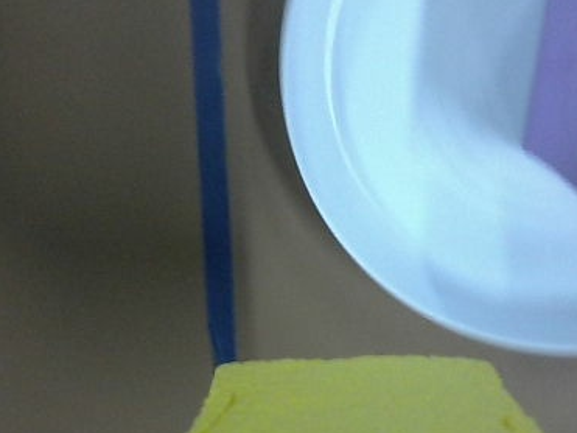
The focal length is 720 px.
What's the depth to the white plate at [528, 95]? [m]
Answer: Roughly 0.244 m
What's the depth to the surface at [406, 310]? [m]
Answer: Roughly 0.266 m
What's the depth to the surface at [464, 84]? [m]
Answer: Roughly 0.245 m
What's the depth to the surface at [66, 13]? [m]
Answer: Roughly 0.246 m
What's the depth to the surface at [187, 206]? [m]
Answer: Roughly 0.260 m
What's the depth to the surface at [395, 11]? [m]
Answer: Roughly 0.240 m
